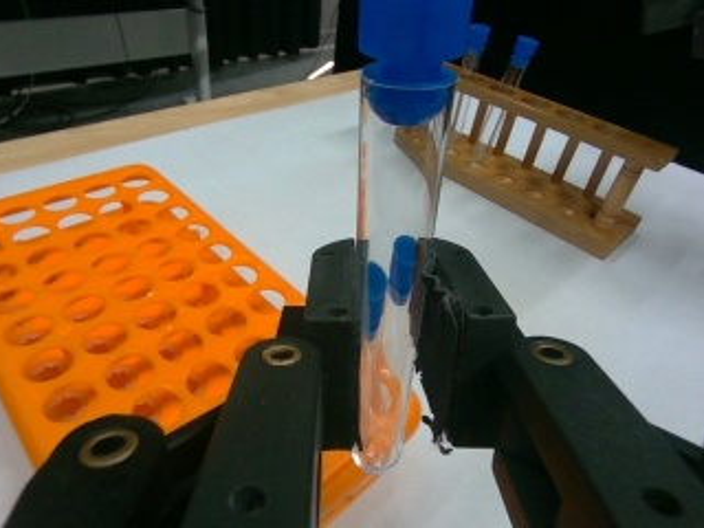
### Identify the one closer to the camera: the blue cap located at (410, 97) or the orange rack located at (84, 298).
blue cap

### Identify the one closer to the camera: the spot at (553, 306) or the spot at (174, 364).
spot at (174, 364)

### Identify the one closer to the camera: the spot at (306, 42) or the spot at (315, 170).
spot at (315, 170)

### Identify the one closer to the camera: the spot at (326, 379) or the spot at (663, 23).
spot at (326, 379)

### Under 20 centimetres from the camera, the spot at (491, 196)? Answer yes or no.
no

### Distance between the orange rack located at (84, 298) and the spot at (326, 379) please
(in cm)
18.0

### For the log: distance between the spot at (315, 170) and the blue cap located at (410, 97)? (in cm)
37.1

